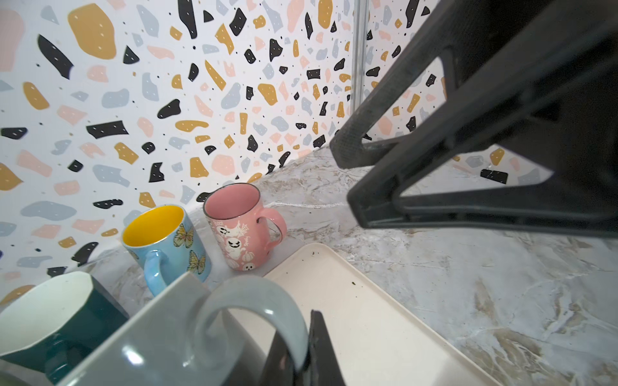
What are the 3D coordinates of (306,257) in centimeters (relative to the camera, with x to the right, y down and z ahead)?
(0.3, 9.0, 38.2)

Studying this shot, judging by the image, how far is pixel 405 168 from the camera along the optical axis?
65 mm

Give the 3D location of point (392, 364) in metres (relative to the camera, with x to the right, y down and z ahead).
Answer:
(0.103, 0.178, 0.255)

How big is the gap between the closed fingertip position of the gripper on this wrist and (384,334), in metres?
0.238

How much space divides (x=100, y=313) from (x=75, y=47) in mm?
369

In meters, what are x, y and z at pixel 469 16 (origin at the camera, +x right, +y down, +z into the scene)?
(0.062, -0.066, 0.083)

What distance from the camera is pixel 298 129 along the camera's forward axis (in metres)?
0.667

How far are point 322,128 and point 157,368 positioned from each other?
28.57 inches

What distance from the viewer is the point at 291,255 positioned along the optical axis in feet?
1.226

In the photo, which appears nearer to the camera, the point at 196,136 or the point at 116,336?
the point at 116,336

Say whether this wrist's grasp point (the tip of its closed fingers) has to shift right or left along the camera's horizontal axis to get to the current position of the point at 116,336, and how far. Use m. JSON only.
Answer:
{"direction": "left", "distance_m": 0.053}

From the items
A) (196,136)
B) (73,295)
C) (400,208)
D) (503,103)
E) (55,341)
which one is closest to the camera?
(503,103)

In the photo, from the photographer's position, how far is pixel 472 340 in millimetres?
270

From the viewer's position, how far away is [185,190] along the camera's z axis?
52.1 cm

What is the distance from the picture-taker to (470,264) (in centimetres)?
34.9

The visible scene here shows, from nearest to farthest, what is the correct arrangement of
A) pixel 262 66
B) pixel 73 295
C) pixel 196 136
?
1. pixel 73 295
2. pixel 196 136
3. pixel 262 66

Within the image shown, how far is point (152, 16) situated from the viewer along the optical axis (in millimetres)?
373

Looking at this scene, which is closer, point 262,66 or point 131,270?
point 131,270

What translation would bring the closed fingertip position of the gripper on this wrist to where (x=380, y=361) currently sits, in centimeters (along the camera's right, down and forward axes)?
(9.1, 12.7, 16.5)

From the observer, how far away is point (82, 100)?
35.6 centimetres

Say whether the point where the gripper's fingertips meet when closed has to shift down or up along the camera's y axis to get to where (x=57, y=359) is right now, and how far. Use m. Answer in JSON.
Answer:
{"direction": "down", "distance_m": 0.085}

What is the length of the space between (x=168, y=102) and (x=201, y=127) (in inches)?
2.91

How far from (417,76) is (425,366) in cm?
29.3

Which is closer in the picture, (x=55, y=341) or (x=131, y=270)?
(x=55, y=341)

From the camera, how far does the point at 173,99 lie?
17.17 inches

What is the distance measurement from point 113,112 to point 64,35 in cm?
10.5

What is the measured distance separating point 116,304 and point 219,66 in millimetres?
441
